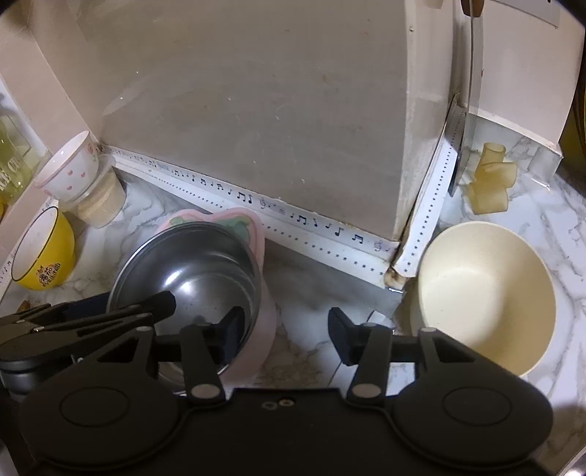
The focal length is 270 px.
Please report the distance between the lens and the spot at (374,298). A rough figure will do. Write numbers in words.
One hundred eighty millimetres
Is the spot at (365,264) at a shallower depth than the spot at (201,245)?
Yes
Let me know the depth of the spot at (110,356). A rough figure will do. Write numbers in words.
Sixty-seven millimetres
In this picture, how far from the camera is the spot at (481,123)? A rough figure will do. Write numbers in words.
Two hundred thirty-two millimetres
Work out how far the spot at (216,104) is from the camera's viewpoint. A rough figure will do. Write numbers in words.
One hundred thirty-four millimetres
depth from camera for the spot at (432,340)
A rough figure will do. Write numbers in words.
Seventy-eight millimetres
